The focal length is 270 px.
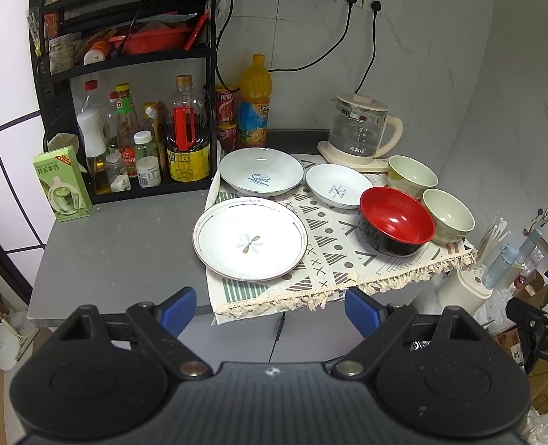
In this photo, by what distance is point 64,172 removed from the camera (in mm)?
389

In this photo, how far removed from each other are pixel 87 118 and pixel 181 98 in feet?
0.64

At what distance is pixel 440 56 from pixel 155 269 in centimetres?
109.2

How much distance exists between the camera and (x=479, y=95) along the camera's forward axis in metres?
0.80

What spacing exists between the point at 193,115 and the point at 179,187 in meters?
0.16

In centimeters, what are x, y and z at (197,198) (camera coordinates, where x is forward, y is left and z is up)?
(55.3, 16.3, 5.2)

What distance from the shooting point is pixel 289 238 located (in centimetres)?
46.9

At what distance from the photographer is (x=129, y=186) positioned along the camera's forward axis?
1.748 ft

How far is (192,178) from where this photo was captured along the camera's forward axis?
0.55 metres

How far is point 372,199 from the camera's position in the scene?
0.51 m

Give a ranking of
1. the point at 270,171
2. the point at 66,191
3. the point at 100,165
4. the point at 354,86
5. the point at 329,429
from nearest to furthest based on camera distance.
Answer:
the point at 329,429 → the point at 66,191 → the point at 100,165 → the point at 270,171 → the point at 354,86

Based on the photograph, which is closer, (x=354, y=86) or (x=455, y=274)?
(x=354, y=86)

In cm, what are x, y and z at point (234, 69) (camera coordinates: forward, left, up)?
(59.3, 9.9, 38.9)

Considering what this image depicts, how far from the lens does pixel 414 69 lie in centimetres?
71.0

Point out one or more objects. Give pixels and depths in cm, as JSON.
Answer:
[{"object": "green carton", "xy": [62, 185], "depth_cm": 40.2}, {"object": "orange juice bottle", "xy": [255, 103], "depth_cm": 59.0}, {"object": "smaller white plate", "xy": [339, 186], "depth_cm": 62.8}, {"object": "deep white plate", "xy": [262, 172], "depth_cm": 63.7}, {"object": "red-and-black bowl", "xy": [396, 221], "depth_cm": 52.0}, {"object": "flat flower plate", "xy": [250, 239], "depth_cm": 46.8}]

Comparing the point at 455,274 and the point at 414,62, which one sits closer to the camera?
the point at 414,62

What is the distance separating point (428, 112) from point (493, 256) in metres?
0.61

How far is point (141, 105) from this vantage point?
0.56 meters
